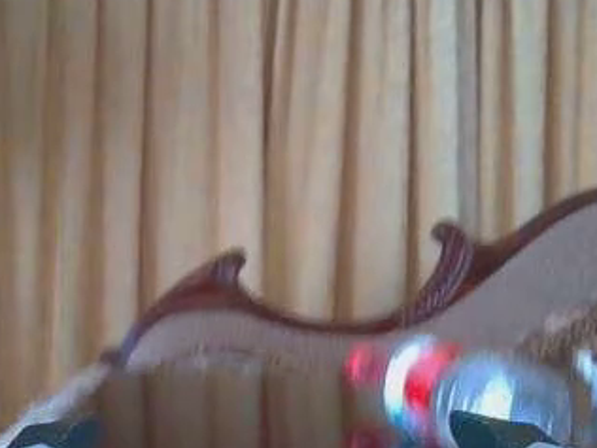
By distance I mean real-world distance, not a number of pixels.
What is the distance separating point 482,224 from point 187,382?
6.487 ft

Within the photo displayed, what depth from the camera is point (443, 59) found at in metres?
2.441

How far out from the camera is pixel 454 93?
7.963 feet

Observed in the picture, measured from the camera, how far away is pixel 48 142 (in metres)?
2.350

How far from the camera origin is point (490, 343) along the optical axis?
72.10 inches

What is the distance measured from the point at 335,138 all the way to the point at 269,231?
1.203 ft

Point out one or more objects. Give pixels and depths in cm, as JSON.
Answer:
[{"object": "bottle", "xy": [463, 386], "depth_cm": 45.7}]

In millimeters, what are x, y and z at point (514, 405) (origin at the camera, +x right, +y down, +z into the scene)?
(123, 104, 429)

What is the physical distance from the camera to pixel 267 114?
2.414m

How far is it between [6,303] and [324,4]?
141.0cm

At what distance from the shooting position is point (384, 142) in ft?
8.004

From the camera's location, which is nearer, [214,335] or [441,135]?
[214,335]

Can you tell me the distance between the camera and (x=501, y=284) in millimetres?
1925

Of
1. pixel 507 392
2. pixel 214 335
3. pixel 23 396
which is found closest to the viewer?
pixel 507 392

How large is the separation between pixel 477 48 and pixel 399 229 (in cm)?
65.1

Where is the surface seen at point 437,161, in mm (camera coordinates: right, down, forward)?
(445, -197, 2433)

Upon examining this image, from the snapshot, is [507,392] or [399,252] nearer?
[507,392]

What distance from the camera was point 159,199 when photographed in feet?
7.857
